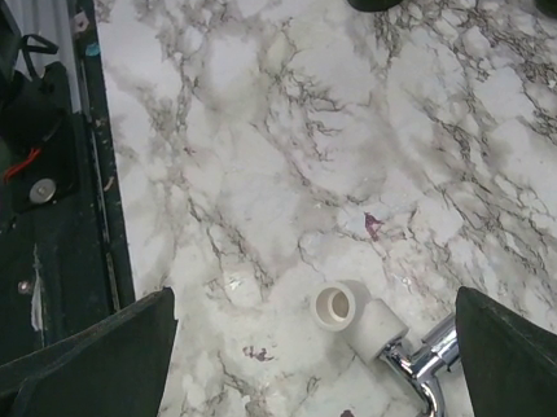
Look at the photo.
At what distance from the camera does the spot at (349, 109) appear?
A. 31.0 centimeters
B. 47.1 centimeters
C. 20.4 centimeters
B. 47.1 centimeters
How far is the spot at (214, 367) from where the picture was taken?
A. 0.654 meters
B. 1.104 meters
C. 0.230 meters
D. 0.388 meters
D. 0.388 meters
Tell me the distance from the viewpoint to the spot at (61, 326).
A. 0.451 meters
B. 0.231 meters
A. 0.451 meters
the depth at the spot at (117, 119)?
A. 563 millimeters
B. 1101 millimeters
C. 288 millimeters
A. 563 millimeters
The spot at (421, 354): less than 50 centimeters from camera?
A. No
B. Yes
B. Yes
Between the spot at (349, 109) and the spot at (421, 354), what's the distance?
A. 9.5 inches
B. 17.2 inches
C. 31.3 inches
A. 9.5 inches
